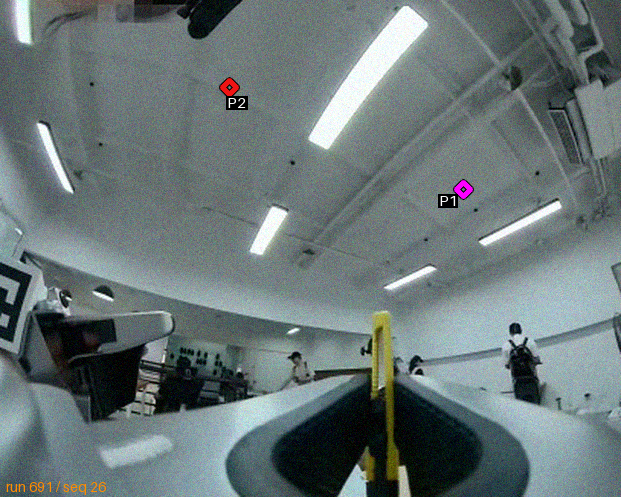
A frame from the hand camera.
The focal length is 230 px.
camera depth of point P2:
2.3 metres
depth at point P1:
2.7 metres
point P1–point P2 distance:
3.2 metres
